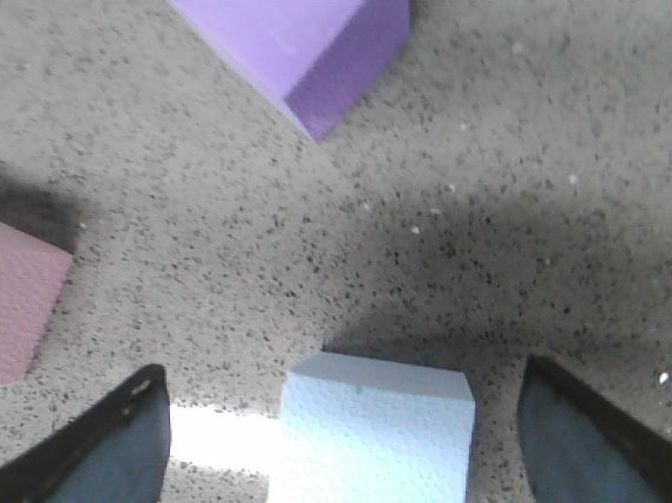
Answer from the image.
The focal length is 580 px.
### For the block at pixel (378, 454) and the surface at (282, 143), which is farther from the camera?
The surface at (282, 143)

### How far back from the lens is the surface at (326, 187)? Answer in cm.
Approximately 24.2 cm

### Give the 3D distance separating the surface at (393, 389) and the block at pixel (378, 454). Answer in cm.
Approximately 1.9 cm

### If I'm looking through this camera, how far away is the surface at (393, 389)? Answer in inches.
Approximately 7.0 in

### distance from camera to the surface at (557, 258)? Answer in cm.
Approximately 22.8 cm

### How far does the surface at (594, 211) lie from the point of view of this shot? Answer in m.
Approximately 0.227 m

